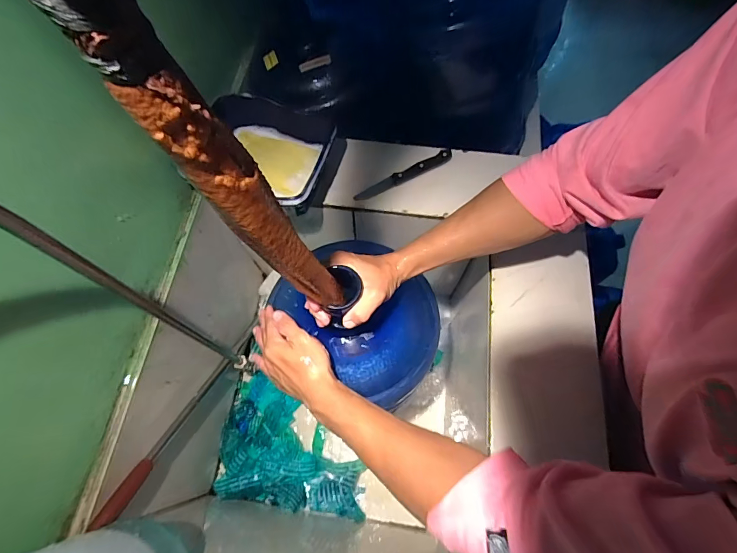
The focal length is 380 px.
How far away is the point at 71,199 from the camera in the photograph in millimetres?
542

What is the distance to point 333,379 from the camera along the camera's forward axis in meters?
0.433

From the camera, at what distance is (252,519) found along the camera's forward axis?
2.364 ft

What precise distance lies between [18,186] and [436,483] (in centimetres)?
62.8

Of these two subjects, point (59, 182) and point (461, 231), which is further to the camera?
point (59, 182)

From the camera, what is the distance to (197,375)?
847 mm

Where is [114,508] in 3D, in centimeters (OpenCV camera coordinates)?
(-32.2, 29.5, 48.0)

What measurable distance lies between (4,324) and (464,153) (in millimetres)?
633

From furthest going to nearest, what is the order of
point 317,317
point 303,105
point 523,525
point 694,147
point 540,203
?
1. point 303,105
2. point 317,317
3. point 540,203
4. point 694,147
5. point 523,525

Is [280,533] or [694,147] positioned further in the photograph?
[280,533]

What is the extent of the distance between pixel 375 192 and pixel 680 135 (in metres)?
0.405

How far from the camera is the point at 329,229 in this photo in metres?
0.726

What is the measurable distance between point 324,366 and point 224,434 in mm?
499

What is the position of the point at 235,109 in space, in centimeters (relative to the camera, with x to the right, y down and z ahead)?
(-21.6, -27.1, 61.5)

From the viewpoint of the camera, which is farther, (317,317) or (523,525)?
(317,317)

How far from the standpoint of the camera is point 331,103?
0.675m

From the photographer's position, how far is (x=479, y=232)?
0.448 metres

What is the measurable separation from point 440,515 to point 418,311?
262 mm

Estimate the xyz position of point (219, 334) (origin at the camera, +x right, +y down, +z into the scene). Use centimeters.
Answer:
(-30.1, 11.7, 76.3)

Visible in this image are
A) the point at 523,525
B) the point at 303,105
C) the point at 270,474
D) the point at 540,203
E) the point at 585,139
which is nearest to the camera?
the point at 523,525

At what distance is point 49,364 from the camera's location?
411mm

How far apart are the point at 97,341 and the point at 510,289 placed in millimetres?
546

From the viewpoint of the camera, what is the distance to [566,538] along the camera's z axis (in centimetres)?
23.7
